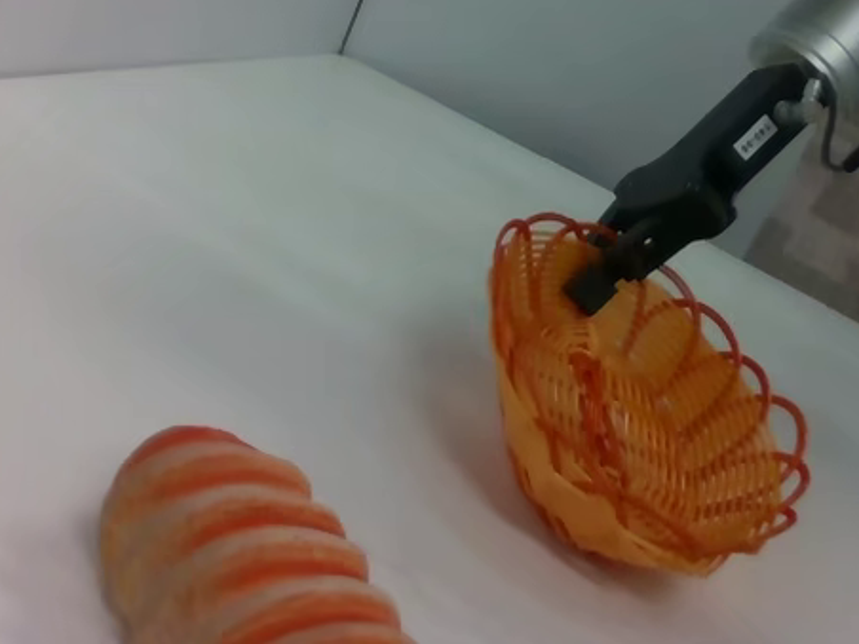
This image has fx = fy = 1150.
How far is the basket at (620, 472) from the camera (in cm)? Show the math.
Real span ~ 14.6 cm
Opposite edges: (497, 253), (744, 552)
Span in the image = sqrt((744 - 497)**2 + (552 - 253)**2) = 388 px
Distance from the camera = focal length * real span / span in the image = 1150 * 14.6 / 388 = 43.3 cm
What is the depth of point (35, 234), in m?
0.46
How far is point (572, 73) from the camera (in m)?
0.89
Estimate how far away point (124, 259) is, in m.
0.47
